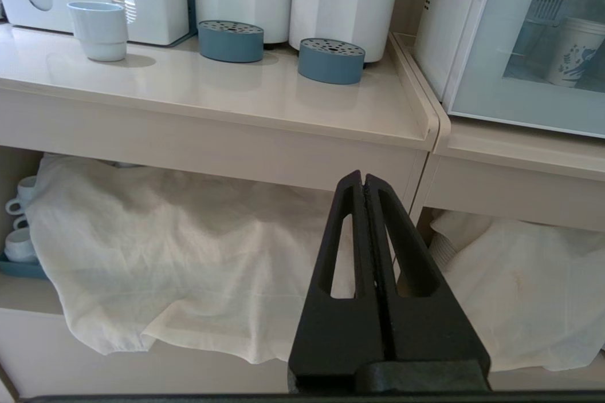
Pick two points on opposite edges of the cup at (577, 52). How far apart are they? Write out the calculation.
Physical span ~ 6.3 cm
Opposite edges: (558, 43), (591, 59)
Span in pixels = sqrt((591 - 558)**2 + (59 - 43)**2) = 37 px
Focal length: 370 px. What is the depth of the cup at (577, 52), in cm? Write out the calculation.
Distance from the camera = focal length * physical span / span in pixels = 370 * 6.3 / 37 = 63.0 cm
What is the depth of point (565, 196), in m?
0.541
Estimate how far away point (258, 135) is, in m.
0.509
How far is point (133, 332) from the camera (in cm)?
76.2
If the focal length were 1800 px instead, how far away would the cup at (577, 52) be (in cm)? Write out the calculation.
Distance from the camera = focal length * physical span / span in pixels = 1800 * 6.3 / 37 = 306.5 cm
